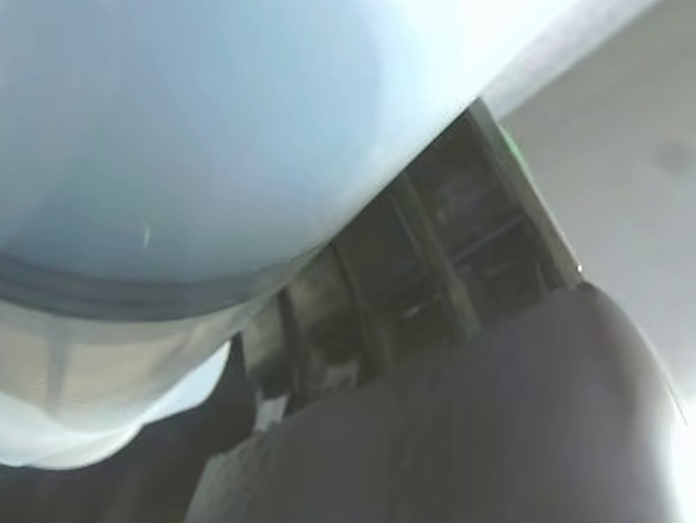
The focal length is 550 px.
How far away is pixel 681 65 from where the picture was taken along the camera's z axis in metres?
0.39

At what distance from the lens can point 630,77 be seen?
0.41 meters

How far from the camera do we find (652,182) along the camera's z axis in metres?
0.43

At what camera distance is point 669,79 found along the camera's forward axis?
39.4 centimetres

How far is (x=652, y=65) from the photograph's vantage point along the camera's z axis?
0.40 m

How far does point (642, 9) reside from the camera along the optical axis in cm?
29.0

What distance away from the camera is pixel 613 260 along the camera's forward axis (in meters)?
0.46

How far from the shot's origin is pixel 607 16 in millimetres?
280

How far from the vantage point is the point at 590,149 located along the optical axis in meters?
0.44
